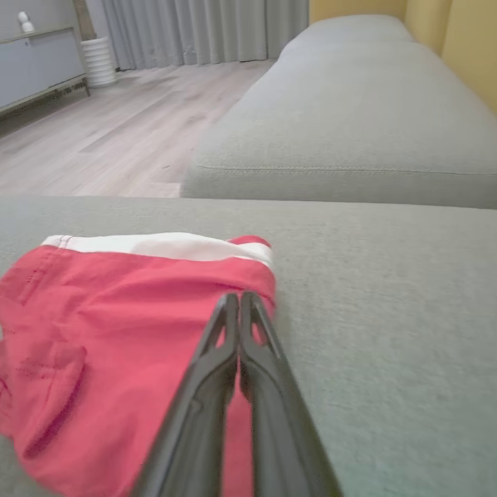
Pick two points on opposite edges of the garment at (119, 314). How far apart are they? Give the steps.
True span: about 14.3 cm
Edge pixels: (14, 448), (184, 233)
Apparent span = sqrt((184 - 14)^2 + (448 - 233)^2) = 274 px
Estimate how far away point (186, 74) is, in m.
3.156
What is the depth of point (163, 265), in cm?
21.0
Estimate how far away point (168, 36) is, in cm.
344.6
